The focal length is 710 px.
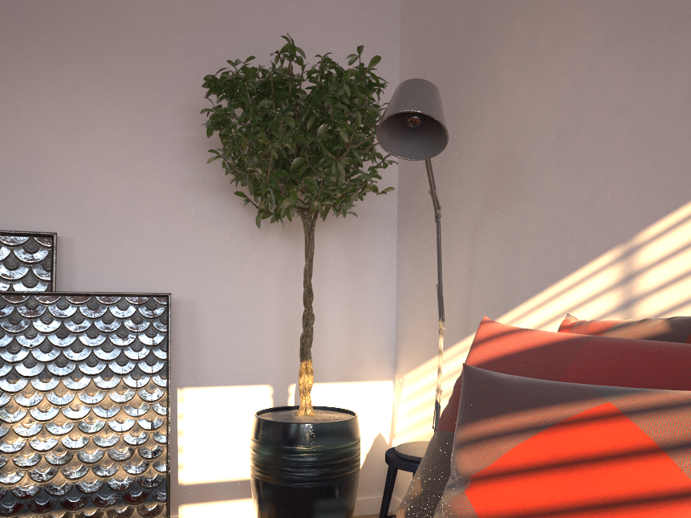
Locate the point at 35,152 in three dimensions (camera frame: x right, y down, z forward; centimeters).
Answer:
(-122, -42, 283)

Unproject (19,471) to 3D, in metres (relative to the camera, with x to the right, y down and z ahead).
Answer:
(-1.17, 0.76, 2.54)

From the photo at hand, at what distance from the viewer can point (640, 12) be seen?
6.47 feet

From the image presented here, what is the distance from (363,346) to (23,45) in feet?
6.23

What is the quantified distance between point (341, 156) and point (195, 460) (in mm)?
1421

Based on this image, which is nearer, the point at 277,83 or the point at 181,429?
the point at 277,83

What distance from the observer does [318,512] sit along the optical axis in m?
2.60

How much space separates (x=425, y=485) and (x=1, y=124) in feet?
7.37

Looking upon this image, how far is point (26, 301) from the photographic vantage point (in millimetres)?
2641

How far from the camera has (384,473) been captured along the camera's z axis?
332 centimetres

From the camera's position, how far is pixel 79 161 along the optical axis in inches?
114

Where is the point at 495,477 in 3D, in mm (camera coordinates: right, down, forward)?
(232, 338, 1088)

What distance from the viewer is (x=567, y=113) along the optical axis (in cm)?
225

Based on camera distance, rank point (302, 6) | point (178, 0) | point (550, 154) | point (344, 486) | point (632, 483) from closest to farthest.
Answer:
point (632, 483), point (550, 154), point (344, 486), point (178, 0), point (302, 6)

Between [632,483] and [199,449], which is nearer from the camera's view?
[632,483]

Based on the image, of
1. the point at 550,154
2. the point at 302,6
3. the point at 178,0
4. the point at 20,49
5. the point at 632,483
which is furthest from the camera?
the point at 302,6

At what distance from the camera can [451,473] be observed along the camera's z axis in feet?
4.09

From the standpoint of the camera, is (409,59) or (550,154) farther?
(409,59)

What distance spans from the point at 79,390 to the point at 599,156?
200 centimetres

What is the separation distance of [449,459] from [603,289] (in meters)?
0.90

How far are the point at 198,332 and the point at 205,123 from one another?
0.88 m

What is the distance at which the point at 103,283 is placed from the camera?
2897 millimetres

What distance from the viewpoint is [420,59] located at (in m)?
3.22
